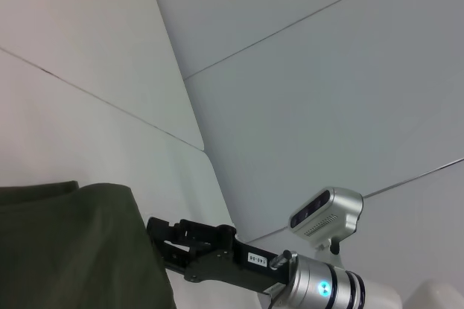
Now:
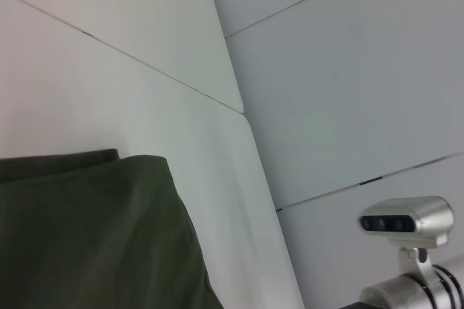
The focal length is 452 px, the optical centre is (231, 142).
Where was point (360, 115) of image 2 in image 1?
[316, 146]
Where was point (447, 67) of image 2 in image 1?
[392, 98]
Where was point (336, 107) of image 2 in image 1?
[293, 141]
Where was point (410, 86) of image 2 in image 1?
[359, 118]
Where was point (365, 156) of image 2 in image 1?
[324, 186]
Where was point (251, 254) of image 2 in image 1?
[218, 289]
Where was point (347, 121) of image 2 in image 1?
[304, 153]
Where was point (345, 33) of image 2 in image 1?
[297, 71]
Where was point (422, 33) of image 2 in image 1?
[367, 68]
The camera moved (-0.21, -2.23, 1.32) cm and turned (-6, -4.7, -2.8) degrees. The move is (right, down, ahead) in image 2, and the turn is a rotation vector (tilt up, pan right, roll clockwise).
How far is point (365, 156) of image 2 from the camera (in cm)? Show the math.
Match in image 1: (324, 186)
Lens distortion: small
Corrected for the turn = (324, 186) rotated by (6, 4.7, 2.8) degrees = (362, 144)
Shift in y = 144 - 156 = -12 px
Pixels from centre = 144 - 142 = 2 px
Depth = (focal length · move down - pixels from centre · move ahead) / shift = (452 · (-2.23) - 2 · 1.32) / (-12) = (-1007.96 - 2.64) / (-12) = -1010.6 / (-12) = 84.2 cm
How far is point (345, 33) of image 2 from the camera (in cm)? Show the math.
Match in image 1: (297, 71)
Lens distortion: small
Corrected for the turn = (297, 71) rotated by (6, 4.7, 2.8) degrees = (342, 24)
Shift in y = 24 - 33 = -9 px, too small to triangulate
Estimated depth ≈ 87.3 cm
